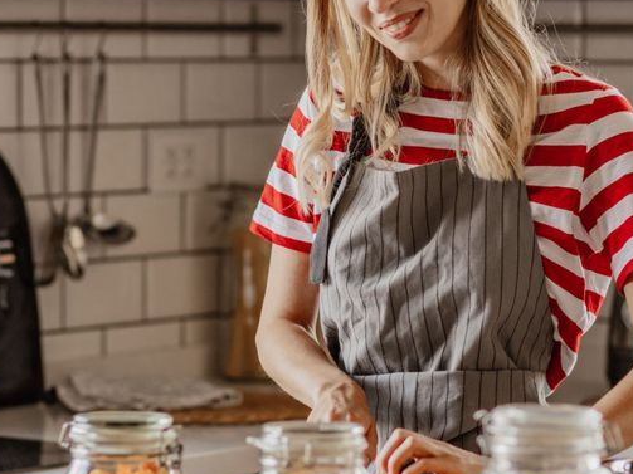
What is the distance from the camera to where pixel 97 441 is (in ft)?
4.97

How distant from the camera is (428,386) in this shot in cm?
205

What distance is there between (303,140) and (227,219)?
1.79 m

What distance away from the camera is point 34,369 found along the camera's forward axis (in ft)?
11.5

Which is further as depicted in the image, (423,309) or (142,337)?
(142,337)

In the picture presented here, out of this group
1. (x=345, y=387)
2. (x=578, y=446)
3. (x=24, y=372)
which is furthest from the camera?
(x=24, y=372)

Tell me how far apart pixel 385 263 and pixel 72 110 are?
5.35ft

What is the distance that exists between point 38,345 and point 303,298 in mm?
1424

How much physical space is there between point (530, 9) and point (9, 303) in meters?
1.10

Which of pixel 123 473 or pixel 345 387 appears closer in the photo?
pixel 123 473

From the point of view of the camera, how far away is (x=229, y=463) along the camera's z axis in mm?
3068

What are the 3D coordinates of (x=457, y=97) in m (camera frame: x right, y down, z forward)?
(0.15, -0.15, 2.09)

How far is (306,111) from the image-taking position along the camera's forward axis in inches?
86.4

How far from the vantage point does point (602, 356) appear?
12.2 feet

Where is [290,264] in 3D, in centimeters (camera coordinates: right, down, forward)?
(-3, 3, 220)

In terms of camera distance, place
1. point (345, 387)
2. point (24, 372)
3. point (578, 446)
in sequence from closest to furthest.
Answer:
point (578, 446) < point (345, 387) < point (24, 372)

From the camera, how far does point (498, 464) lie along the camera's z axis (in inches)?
53.6

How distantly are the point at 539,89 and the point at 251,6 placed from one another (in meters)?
1.99

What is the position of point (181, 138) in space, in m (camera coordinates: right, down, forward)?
(-0.26, -0.19, 3.84)

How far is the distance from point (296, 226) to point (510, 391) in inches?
12.7

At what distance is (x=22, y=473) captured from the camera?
9.35 feet

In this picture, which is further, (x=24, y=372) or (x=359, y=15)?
(x=24, y=372)

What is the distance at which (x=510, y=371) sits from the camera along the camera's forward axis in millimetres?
2032
